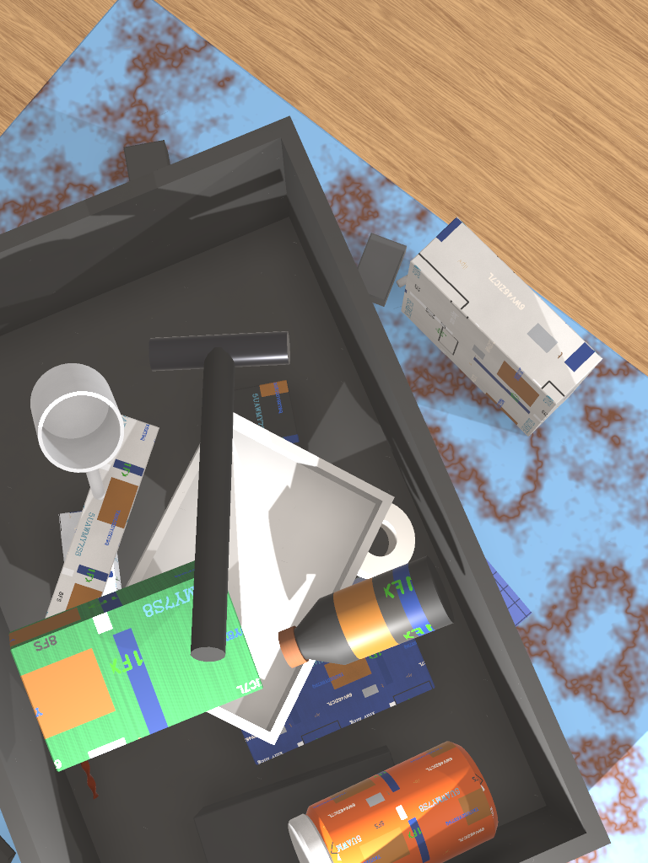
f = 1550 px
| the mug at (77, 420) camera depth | 4.1 feet |
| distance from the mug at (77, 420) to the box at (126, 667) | 0.7 feet |
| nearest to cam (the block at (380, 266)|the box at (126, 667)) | the box |
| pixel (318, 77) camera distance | 7.3 feet |
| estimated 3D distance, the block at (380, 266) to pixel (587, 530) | 1.0 feet |
